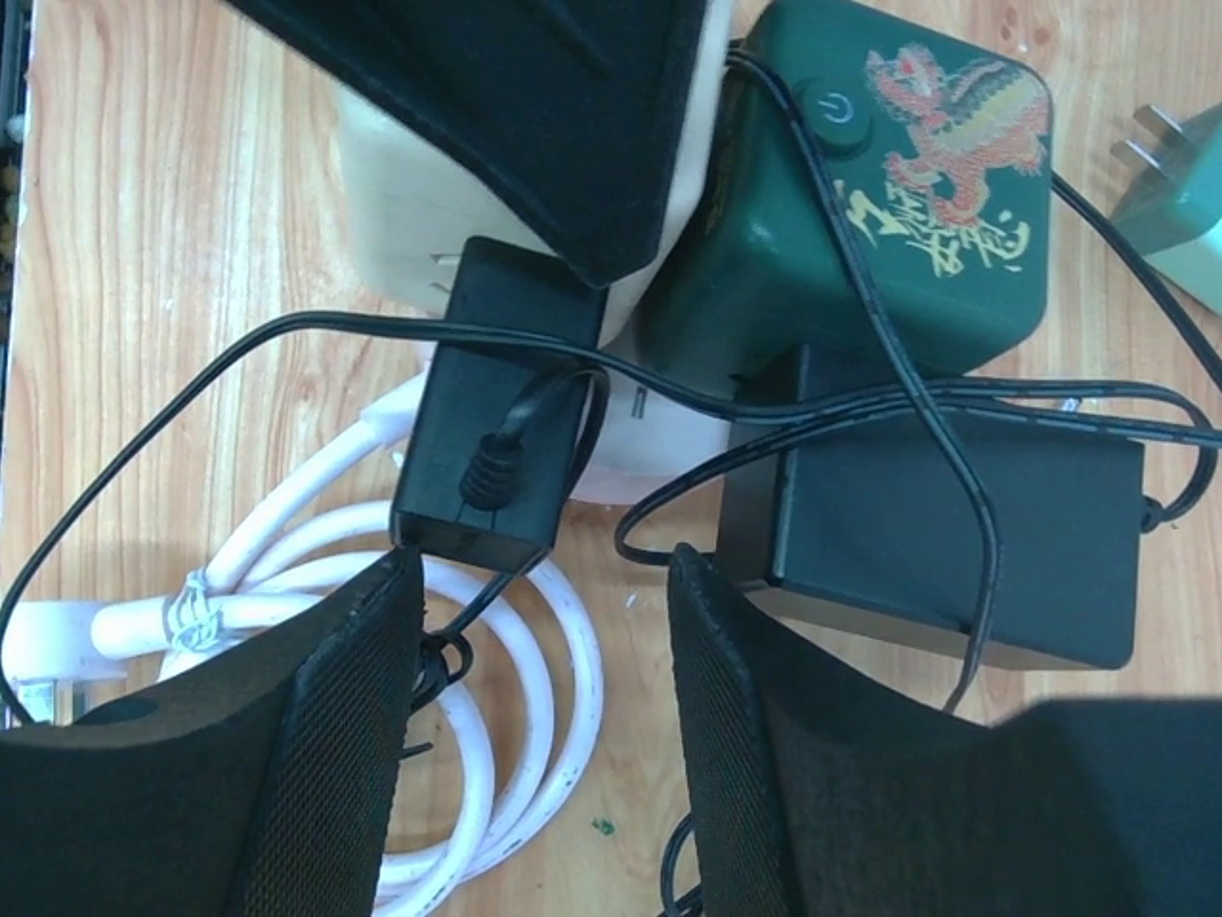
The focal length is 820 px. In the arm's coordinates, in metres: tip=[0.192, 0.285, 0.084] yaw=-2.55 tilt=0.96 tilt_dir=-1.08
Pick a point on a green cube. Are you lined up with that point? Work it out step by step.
Green cube: pixel (863, 191)
Where the gripper would land if lowered vertically: (544, 561)
Gap right in the image ≈ 0.048 m
Gap up in the image ≈ 0.059 m
Image right, in the arm's axes = (cos(yaw), sin(yaw)) = (cos(-2.55), sin(-2.55)) = (-0.830, -0.558)
Image up, in the arm's axes = (-sin(yaw), cos(yaw)) = (0.558, -0.830)
Move = gap right * image right + gap up * image up = 0.048 * (-0.830, -0.558) + 0.059 * (0.558, -0.830) = (-0.007, -0.076) m
Target = tip + move = (0.192, 0.285) + (-0.007, -0.076) = (0.185, 0.209) m
Length of the move = sqrt((-0.007)^2 + (-0.076)^2) = 0.076 m
Lined up (within 0.02 m)? 0.076 >= 0.02, so no
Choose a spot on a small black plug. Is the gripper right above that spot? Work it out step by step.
Small black plug: pixel (499, 409)
Where the gripper would land if lowered vertically: (544, 561)
Gap right in the image ≈ -0.010 m
Gap up in the image ≈ 0.023 m
Image right, in the arm's axes = (cos(yaw), sin(yaw)) = (cos(-2.55), sin(-2.55)) = (-0.830, -0.558)
Image up, in the arm's axes = (-sin(yaw), cos(yaw)) = (0.558, -0.830)
Move = gap right * image right + gap up * image up = -0.010 * (-0.830, -0.558) + 0.023 * (0.558, -0.830) = (0.021, -0.014) m
Target = tip + move = (0.192, 0.285) + (0.021, -0.014) = (0.213, 0.271) m
Length of the move = sqrt(0.021^2 + (-0.014)^2) = 0.025 m
Lined up (within 0.02 m)? 0.025 >= 0.02, so no
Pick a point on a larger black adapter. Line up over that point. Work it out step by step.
Larger black adapter: pixel (940, 535)
Where the gripper would land if lowered vertically: (544, 561)
Gap right in the image ≈ 0.065 m
Gap up in the image ≈ 0.004 m
Image right, in the arm's axes = (cos(yaw), sin(yaw)) = (cos(-2.55), sin(-2.55)) = (-0.830, -0.558)
Image up, in the arm's axes = (-sin(yaw), cos(yaw)) = (0.558, -0.830)
Move = gap right * image right + gap up * image up = 0.065 * (-0.830, -0.558) + 0.004 * (0.558, -0.830) = (-0.052, -0.040) m
Target = tip + move = (0.192, 0.285) + (-0.052, -0.040) = (0.140, 0.245) m
Length of the move = sqrt((-0.052)^2 + (-0.040)^2) = 0.066 m
Lined up to begin with (within 0.02 m)? 0.066 >= 0.02, so no
